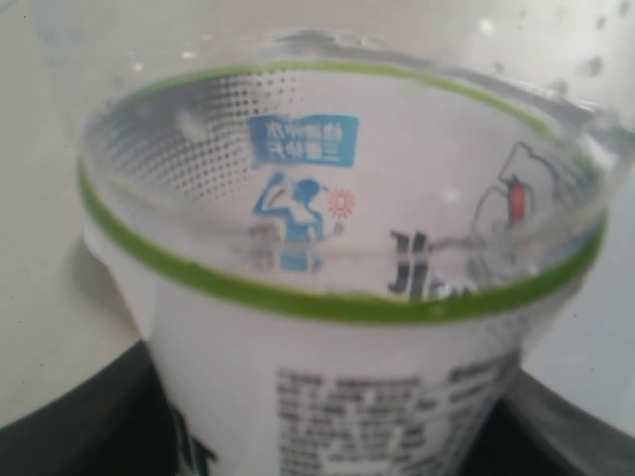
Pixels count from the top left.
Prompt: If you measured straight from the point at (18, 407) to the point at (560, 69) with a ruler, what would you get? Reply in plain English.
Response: Estimated: 0.329 m.

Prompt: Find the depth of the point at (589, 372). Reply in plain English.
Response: It's roughly 0.190 m from the lens.

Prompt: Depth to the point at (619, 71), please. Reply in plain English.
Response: 0.286 m, roughly.

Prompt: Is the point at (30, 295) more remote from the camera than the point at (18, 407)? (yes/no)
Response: yes

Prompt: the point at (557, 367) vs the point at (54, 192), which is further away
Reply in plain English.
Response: The point at (54, 192) is further away.

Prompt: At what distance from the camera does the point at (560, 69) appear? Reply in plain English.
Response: Around 0.292 m.

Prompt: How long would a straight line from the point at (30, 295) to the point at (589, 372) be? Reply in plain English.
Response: Just about 0.252 m.

